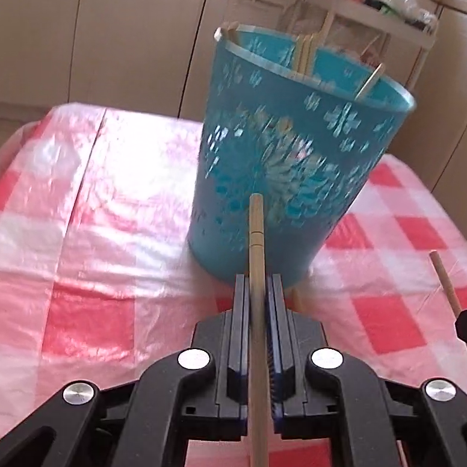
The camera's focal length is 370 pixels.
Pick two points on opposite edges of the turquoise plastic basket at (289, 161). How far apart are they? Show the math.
Physical size: about 10.6 cm
Edge pixels: (200, 146), (369, 175)
Size in pixels = sqrt((369 - 200)^2 + (175 - 146)^2) = 171 px
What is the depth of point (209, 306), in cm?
24.0
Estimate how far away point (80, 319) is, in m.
0.20
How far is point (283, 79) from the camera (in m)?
0.17
